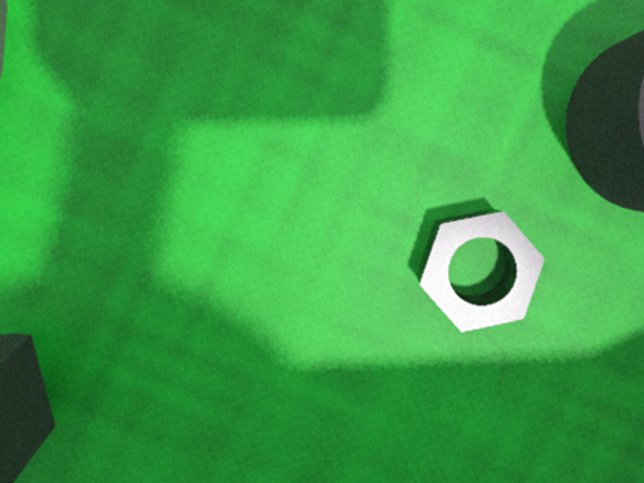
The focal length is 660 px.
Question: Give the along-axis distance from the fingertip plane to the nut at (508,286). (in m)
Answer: 0.006 m

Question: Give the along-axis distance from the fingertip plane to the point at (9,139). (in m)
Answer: 0.014 m

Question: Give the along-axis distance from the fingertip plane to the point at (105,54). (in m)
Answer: 0.019 m

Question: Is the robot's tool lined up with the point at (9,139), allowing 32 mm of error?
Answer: no

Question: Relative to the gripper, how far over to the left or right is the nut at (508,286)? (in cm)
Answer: right: 1.6 cm

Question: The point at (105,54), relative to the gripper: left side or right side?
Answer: left

